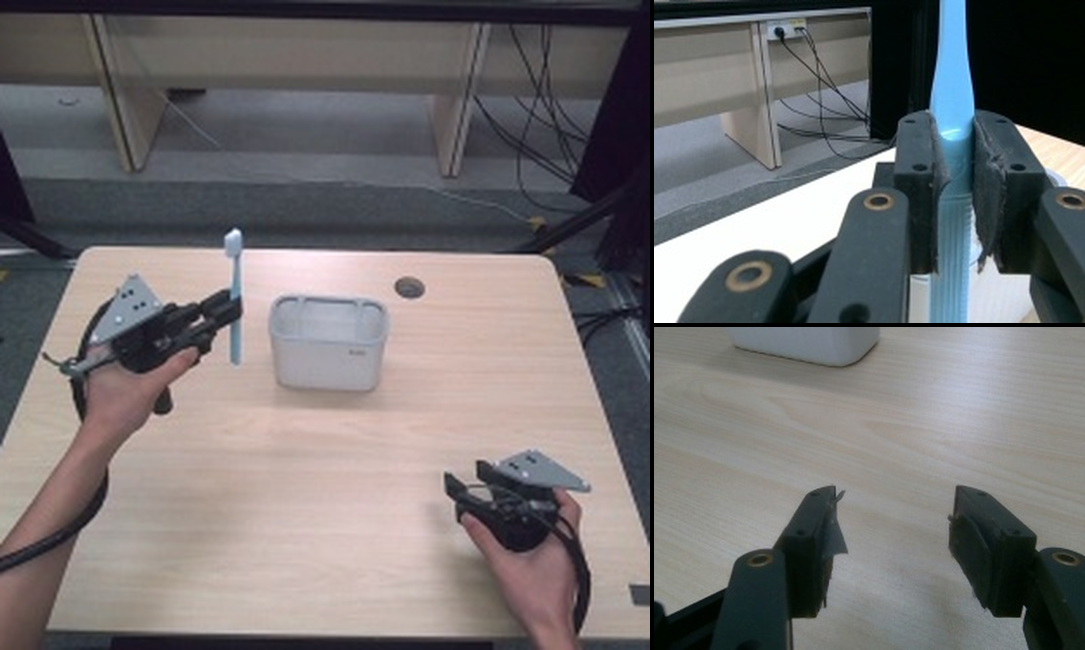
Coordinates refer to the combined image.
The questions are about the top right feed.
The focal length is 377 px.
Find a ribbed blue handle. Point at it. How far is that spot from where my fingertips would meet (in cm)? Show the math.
Where the fingertips would meet: pixel (954, 140), depth ≈ 11.4 cm
Ribbed blue handle: pixel (954, 194), depth ≈ 9.8 cm
Ahead = object depth - fingertip depth = 9.8 - 11.4 = -1.6 cm
Right of the fingertips ≈ -0.1 cm
Down from the fingertips ≈ 1.3 cm
Total distance = √(ahead² + right² + down²) = √((-1.6)² + (-0.1)² + 1.3²) = 2.1 cm
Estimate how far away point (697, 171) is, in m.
1.674
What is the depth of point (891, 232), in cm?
6.2
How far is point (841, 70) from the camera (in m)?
1.734
